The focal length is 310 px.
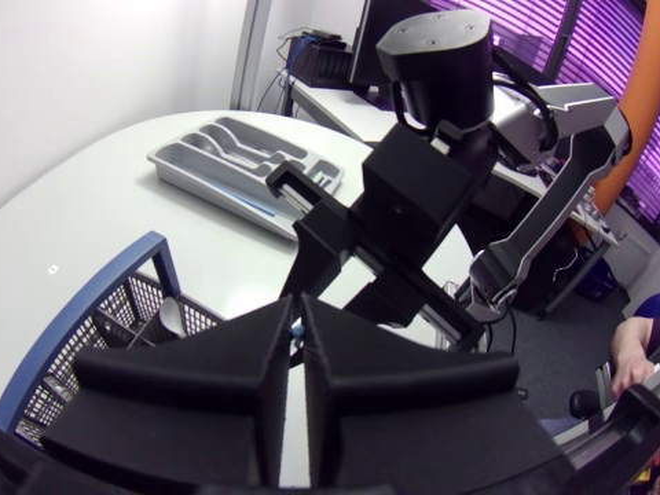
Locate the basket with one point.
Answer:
(90, 343)

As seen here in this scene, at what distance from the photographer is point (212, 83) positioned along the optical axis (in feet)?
3.45

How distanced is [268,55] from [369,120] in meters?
0.61

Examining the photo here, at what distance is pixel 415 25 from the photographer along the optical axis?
0.437 feet

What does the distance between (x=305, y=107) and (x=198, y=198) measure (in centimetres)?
90.1

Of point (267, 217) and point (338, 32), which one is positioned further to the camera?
point (338, 32)

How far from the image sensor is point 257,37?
770 millimetres

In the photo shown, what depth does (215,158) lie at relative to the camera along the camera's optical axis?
1.912ft

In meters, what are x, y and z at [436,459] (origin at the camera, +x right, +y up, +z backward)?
(0.015, -0.029, -0.033)

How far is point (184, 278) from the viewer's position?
1.433ft

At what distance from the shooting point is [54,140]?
1.580ft

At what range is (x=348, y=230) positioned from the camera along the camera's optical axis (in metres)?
0.17

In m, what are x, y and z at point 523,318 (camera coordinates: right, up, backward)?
(1.198, -0.451, -1.625)

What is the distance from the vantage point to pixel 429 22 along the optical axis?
0.428 ft

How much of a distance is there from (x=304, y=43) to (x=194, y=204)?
1031 mm

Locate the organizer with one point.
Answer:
[213,157]

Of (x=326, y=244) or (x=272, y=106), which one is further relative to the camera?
(x=272, y=106)

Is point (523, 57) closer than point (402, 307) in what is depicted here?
No

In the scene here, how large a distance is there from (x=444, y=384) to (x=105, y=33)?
876 mm
